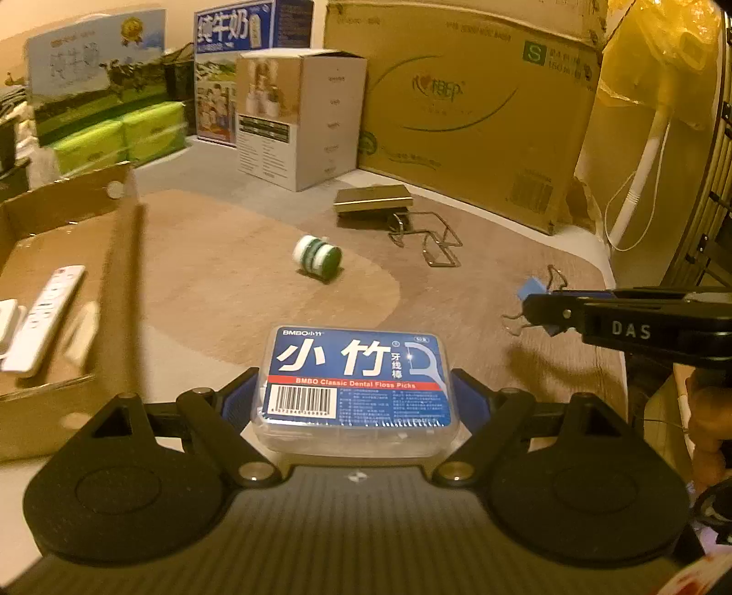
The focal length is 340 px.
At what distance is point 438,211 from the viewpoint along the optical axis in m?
0.438

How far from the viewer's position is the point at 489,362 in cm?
25.1

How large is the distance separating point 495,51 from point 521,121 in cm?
9.9

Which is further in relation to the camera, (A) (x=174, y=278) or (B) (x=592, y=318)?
(A) (x=174, y=278)

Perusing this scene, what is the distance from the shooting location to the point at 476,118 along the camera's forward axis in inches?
15.49

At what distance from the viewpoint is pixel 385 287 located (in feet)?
1.011

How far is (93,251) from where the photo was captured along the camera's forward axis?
296 millimetres

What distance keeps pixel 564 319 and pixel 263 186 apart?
0.404 m

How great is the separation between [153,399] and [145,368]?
29 mm

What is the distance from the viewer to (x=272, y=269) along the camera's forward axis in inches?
12.18

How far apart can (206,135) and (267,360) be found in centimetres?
62.5

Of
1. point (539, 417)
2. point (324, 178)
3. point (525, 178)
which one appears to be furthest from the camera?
point (324, 178)

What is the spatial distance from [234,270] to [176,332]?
3.42 inches

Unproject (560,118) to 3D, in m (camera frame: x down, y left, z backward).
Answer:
(-0.216, -0.256, -0.334)

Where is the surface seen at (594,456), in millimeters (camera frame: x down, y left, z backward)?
(36, -51, -54)

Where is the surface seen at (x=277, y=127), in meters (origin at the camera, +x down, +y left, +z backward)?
(-0.209, 0.102, -0.397)

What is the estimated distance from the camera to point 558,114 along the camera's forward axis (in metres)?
0.332

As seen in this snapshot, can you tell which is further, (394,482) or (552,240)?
(552,240)

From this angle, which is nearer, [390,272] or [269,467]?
[269,467]

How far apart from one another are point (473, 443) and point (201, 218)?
38.4 centimetres

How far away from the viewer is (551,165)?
1.230ft

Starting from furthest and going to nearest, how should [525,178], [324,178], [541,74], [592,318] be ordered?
[324,178], [525,178], [541,74], [592,318]

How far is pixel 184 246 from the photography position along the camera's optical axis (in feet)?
1.063
